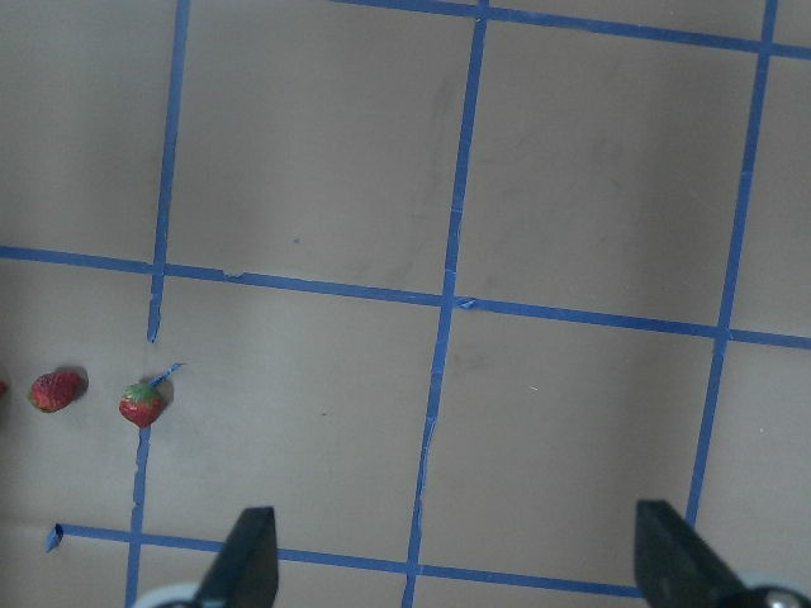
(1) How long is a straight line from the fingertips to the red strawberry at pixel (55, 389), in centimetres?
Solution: 43.5 centimetres
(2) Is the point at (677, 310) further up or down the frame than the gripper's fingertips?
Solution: up
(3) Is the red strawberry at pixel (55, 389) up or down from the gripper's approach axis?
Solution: down
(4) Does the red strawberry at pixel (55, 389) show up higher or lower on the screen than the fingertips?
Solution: higher
